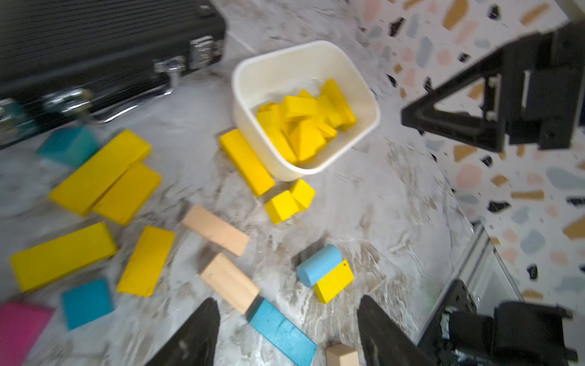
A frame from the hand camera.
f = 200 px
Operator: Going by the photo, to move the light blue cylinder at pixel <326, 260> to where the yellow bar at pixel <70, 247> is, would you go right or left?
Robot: left
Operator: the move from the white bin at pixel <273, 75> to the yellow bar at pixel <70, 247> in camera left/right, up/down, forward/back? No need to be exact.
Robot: left 7 in, then down 8 in, then back 6 in
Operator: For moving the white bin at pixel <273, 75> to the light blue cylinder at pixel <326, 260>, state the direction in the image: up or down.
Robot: down
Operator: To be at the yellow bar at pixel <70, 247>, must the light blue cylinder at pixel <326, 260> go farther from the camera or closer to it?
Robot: closer
